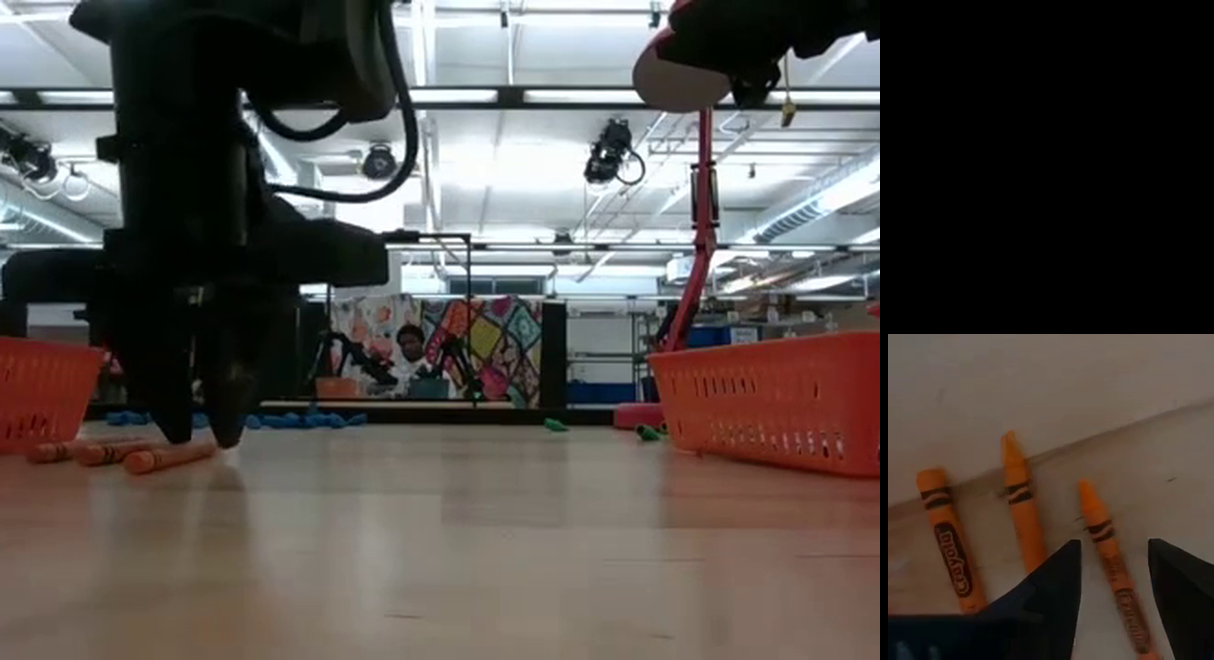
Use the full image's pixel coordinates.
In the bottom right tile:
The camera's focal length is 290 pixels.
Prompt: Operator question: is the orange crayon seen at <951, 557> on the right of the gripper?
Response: No

